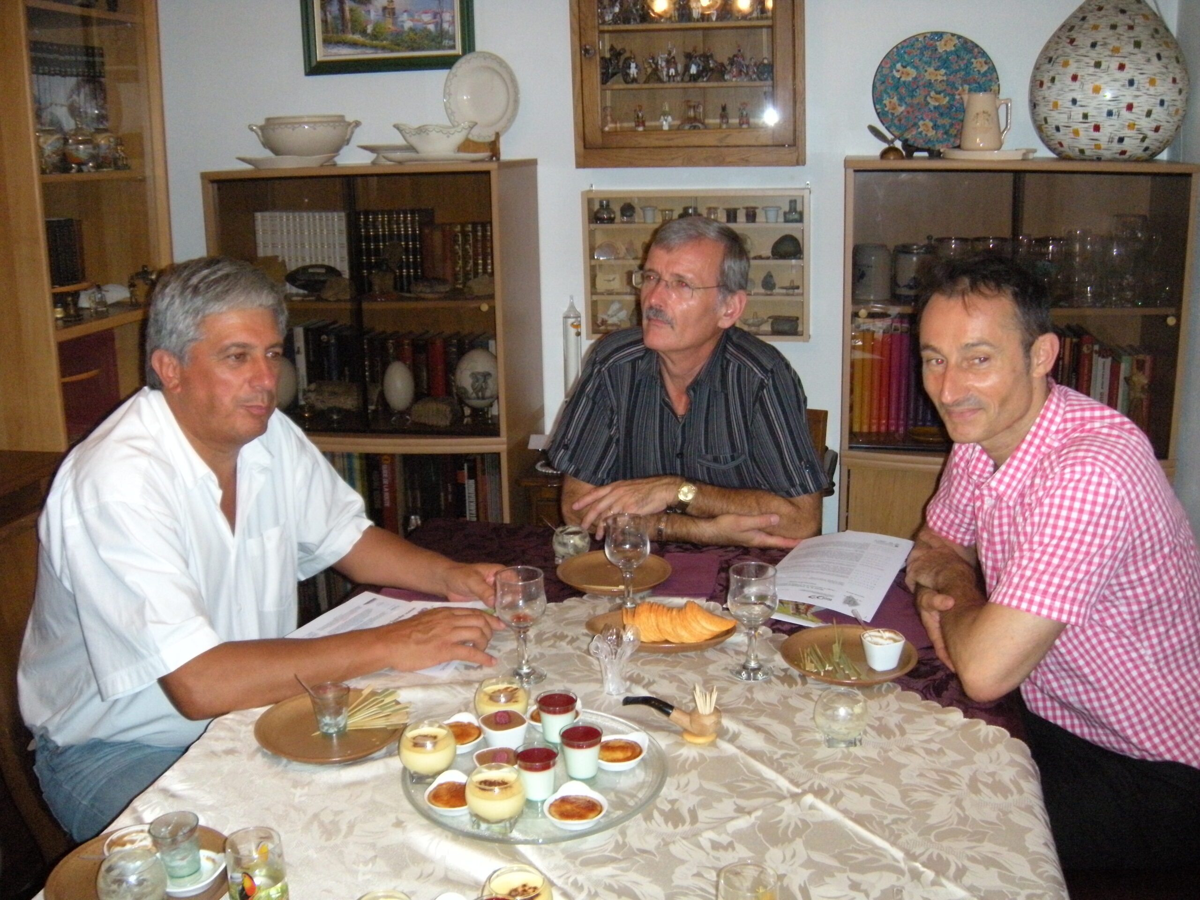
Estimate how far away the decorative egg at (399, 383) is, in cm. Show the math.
Endpoints: (399, 360), (399, 411)
True size ≈ 18.3 cm
Apparent size = 411 - 360 = 51 px
Focal length ≈ 1100 px
Depth = focal length * true size / apparent size = 1100 * 18.3 / 51 = 394.7 cm
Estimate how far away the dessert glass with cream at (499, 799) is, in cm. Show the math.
Endpoints: (499, 763), (499, 835)
True size ≈ 8.6 cm
Apparent size = 835 - 763 = 72 px
Depth = focal length * true size / apparent size = 1100 * 8.6 / 72 = 131.4 cm
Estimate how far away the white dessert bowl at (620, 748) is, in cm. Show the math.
Endpoints: (599, 751), (647, 751)
True size ≈ 6.3 cm
Apparent size = 647 - 599 = 48 px
Depth = focal length * true size / apparent size = 1100 * 6.3 / 48 = 144.4 cm
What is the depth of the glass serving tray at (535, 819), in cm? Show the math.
Endpoints: (417, 811), (665, 753)
True size ≈ 32.0 cm
Apparent size = sqrt((665 - 417)^2 + (811 - 753)^2) = 255 px
Depth = focal length * true size / apparent size = 1100 * 32.0 / 255 = 138.0 cm
